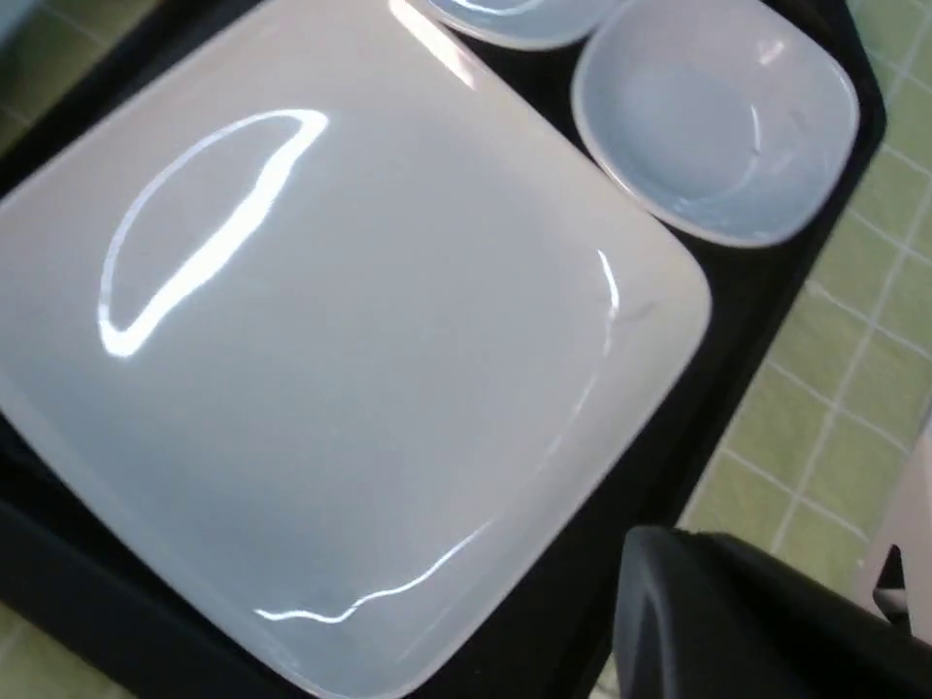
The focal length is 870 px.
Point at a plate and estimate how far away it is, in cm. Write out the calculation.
Location: (324, 316)
Edges: (102, 121), (556, 533)
Size in pixels = √((556 − 102)² + (533 − 121)²) = 613 px
Actual size ≈ 23.8 cm
Distance from the camera = focal length × actual size ÷ size in pixels = 870 × 23.8 ÷ 613 = 33.8 cm
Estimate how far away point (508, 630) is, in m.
0.330
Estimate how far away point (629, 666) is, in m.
0.104
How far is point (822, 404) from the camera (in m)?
0.383
